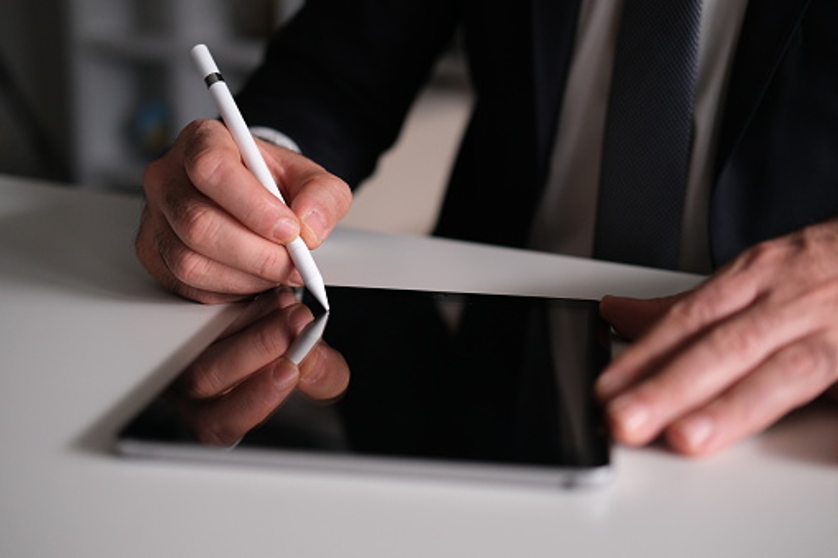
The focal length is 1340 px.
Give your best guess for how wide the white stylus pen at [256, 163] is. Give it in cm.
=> ~0.8 centimetres.
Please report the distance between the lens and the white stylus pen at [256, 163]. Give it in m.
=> ~0.706 metres.
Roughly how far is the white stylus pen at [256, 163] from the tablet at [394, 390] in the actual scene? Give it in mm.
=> ~175 millimetres.
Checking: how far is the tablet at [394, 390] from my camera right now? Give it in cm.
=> ~59.4 centimetres.
